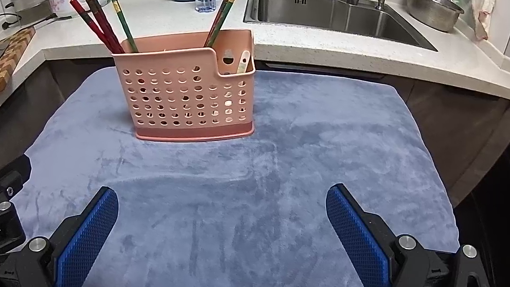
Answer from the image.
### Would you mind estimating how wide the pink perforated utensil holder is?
I'd put it at 18 centimetres.

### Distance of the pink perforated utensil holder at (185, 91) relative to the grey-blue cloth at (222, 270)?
roughly 22 centimetres

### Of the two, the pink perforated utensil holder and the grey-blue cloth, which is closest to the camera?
I'd say the grey-blue cloth.

